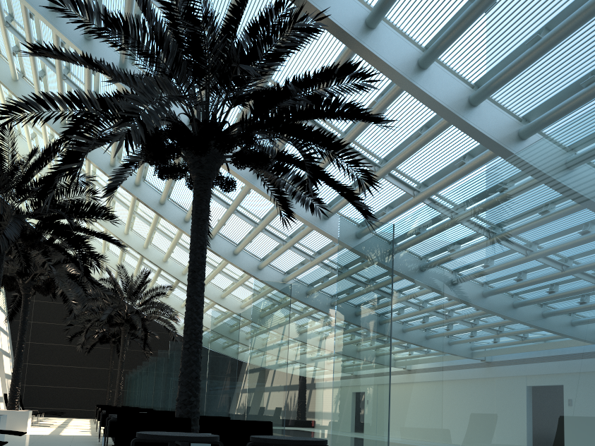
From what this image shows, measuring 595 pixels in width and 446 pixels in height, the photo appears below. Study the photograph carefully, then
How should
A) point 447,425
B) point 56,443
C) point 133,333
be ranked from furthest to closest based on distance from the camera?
point 133,333, point 56,443, point 447,425

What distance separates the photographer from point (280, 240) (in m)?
18.1

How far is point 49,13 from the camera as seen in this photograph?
47.1 feet

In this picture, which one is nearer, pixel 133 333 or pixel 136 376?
pixel 136 376

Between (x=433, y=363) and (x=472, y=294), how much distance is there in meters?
0.65

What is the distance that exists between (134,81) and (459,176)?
5.94 m

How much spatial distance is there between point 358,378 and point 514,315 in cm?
165

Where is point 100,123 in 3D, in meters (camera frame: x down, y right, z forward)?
(-1.15, -2.31, 7.47)

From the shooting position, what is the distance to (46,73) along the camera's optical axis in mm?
18699

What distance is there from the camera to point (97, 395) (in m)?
35.1

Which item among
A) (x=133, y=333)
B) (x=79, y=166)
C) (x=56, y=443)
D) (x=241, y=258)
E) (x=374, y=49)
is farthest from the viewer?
(x=133, y=333)

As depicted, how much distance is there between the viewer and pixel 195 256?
8.20 m

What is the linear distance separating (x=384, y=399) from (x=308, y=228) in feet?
37.2

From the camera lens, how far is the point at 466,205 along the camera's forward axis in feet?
14.3

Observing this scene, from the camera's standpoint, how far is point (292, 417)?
718cm

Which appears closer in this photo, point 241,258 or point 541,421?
point 541,421

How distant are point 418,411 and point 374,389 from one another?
516 millimetres

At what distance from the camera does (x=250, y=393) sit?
7.41 m

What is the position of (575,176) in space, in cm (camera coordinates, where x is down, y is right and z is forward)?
(-24, 149, 340)

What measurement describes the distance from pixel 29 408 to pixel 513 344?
117 feet

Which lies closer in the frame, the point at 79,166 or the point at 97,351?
the point at 79,166

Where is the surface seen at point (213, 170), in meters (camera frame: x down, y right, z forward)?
(-0.69, -1.14, 8.54)

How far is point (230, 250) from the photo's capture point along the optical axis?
810 inches
